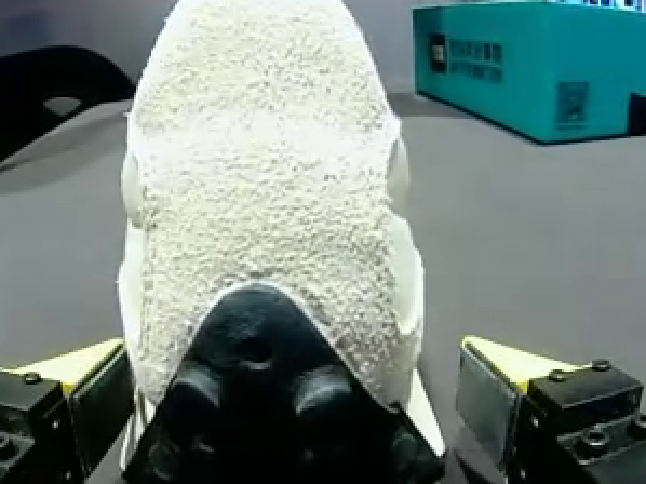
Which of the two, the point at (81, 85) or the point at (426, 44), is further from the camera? the point at (81, 85)
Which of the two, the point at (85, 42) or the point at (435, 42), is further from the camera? the point at (85, 42)
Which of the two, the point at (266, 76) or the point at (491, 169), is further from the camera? the point at (491, 169)
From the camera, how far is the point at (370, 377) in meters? 0.083 m
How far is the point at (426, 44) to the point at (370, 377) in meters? 0.650 m
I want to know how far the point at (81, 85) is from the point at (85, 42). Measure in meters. 0.258 m
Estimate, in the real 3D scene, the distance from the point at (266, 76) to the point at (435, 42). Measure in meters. 0.613 m
